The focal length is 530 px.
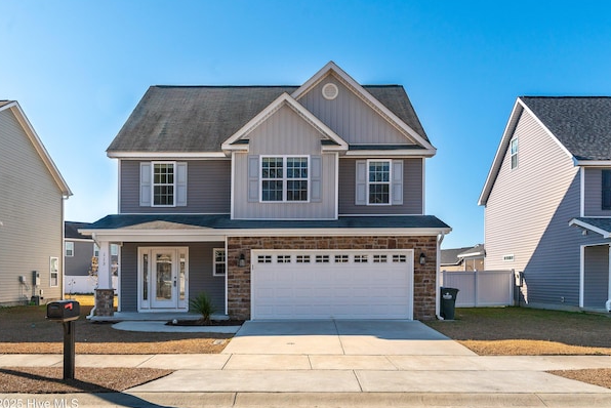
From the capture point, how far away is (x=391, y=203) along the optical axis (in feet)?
59.9

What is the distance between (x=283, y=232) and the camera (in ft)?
52.5

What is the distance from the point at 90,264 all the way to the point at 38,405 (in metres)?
36.2

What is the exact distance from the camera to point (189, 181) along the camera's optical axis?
1872 cm

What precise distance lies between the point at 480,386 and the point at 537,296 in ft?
51.5

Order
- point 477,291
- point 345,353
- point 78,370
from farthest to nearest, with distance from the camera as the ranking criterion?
1. point 477,291
2. point 345,353
3. point 78,370

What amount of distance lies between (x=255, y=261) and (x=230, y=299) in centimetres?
137

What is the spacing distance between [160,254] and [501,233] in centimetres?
1691

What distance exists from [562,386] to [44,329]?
40.9ft

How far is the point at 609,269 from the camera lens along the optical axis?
1843 cm

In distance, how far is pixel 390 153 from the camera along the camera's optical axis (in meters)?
18.0

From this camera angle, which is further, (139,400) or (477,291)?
(477,291)

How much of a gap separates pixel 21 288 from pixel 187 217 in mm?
9793

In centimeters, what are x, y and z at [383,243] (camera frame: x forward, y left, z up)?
(1618, -241, -121)

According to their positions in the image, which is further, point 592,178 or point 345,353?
point 592,178

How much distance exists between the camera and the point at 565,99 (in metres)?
23.2

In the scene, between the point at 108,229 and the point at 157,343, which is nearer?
the point at 157,343

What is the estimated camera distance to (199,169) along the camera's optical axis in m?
18.7

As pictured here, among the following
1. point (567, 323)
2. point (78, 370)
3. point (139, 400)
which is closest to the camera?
point (139, 400)

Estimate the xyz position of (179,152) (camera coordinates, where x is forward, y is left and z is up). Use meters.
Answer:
(18.43, 4.37, 1.80)

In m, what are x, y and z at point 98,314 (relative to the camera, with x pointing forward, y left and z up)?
(16.36, 6.38, -3.40)

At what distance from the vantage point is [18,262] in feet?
73.8

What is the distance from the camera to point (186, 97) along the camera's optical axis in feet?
72.0
